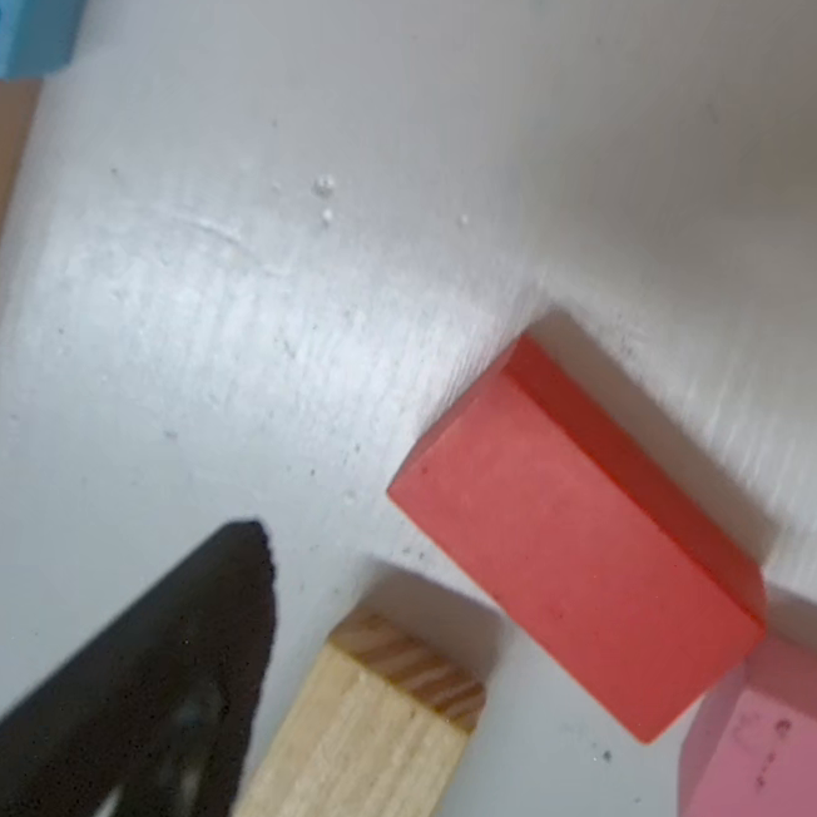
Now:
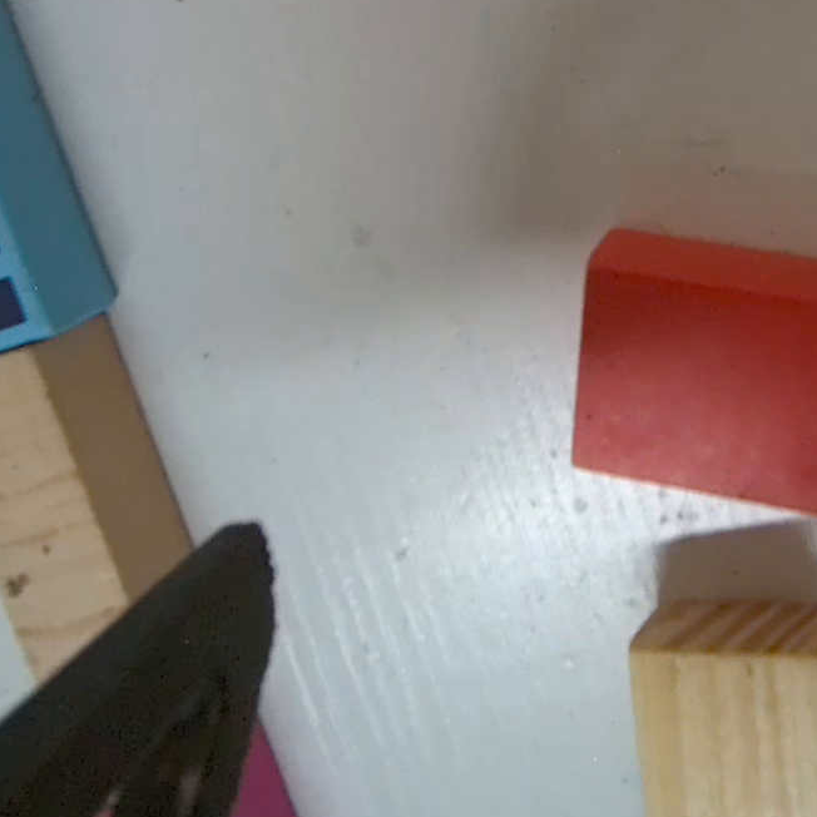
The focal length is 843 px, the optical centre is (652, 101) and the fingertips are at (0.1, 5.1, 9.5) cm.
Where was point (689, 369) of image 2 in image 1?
[523, 488]
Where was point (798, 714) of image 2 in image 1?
[428, 766]
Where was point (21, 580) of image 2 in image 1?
out of view
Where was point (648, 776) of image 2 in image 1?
[280, 740]
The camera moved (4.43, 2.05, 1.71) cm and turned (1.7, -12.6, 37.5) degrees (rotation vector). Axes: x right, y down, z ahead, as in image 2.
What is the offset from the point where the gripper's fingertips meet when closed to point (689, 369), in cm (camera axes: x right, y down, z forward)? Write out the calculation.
In image 1: (523, 488)
Lens distortion: small
Corrected for the turn = (523, 488) rotated by (-1.7, 12.6, -37.5) degrees = (976, 465)
Parallax in x = 976 - 689 = 287 px
Pixels from centre = 976 - 652 = 324 px
Depth = (focal length * move right - pixels from centre * move ahead) / parallax = (843 * 4.43 - 324 * 1.71) / 287 = (3734.49 - 554.04) / 287 = 3180.45 / 287 = 11.1 cm
Right of the camera ~ 0.5 cm
Down from the camera ~ 3.3 cm
Offset = (right, down, depth) - fingertips = (0.5, 3.3, 11.1) - (0.1, 5.1, 9.5) = (0.4, -1.8, 1.6) cm
Between the fingers? no
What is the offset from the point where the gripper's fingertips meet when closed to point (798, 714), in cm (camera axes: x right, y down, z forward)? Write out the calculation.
In image 1: (428, 766)
Lens distortion: small, but non-square pixels can throw off triangulation
Depth by eye ~ 12.7 cm
Right of the camera ~ 2.2 cm
Down from the camera ~ 8.6 cm
Offset = (right, down, depth) - fingertips = (2.2, 8.6, 12.7) - (0.1, 5.1, 9.5) = (2.1, 3.5, 3.2) cm
Between the fingers? no
